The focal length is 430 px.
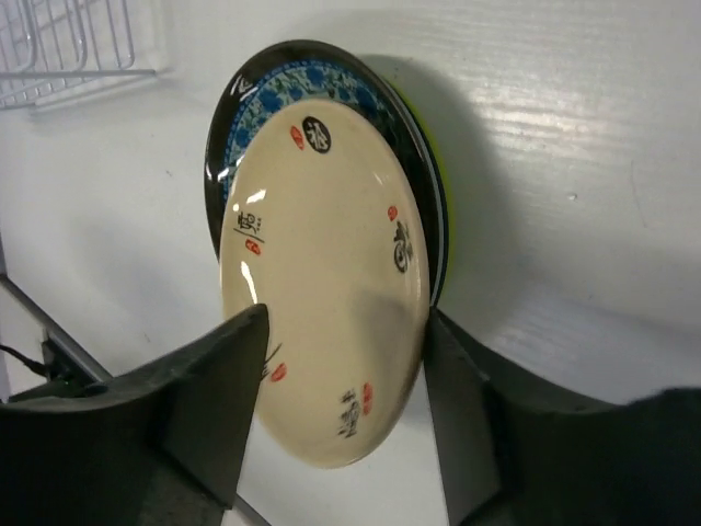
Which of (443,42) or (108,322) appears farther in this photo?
(108,322)

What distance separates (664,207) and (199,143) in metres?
0.25

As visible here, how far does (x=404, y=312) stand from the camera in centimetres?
14.9

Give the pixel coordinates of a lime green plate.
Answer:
(435, 148)

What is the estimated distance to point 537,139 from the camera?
155mm

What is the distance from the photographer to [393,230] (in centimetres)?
15.3

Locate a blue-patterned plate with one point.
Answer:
(318, 93)

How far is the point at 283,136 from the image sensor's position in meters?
0.19

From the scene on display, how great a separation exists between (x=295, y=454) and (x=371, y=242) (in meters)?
0.10

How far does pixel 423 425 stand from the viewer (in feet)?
0.70

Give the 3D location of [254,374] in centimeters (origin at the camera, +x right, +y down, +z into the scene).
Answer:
(-3.2, 3.5, 13.0)

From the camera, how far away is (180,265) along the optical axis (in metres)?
0.32

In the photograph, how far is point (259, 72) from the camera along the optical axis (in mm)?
196

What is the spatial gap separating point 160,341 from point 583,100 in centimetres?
35.5

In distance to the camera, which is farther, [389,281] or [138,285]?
[138,285]

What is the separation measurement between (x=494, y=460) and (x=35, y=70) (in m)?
0.53

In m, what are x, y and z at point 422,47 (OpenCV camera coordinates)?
(0.025, -0.086, 0.174)

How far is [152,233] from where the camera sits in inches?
13.27

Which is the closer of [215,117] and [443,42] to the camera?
[443,42]
